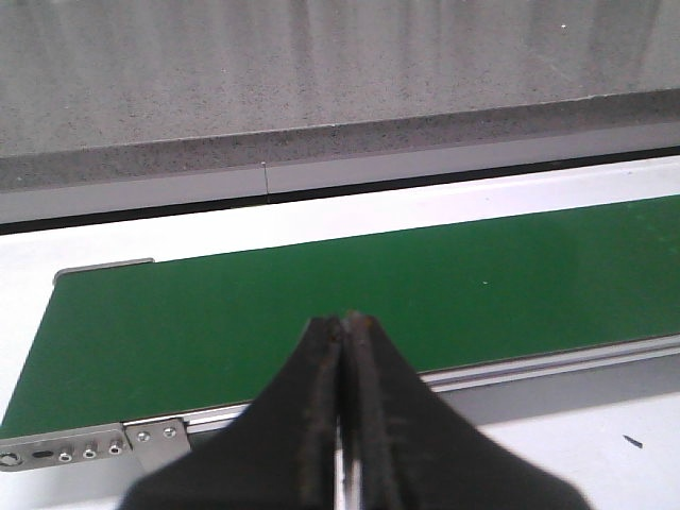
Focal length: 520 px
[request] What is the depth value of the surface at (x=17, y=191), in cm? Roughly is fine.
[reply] 56 centimetres or so.
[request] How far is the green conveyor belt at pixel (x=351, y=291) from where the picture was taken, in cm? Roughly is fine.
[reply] Looks like 40 centimetres.
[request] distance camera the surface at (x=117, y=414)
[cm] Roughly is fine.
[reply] Maybe 32 centimetres.
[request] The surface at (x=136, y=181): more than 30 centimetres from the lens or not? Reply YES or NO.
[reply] YES
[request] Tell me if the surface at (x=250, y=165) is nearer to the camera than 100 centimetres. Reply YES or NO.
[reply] YES
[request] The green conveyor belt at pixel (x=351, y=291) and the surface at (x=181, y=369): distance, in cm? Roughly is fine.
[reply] Looks like 13 centimetres.
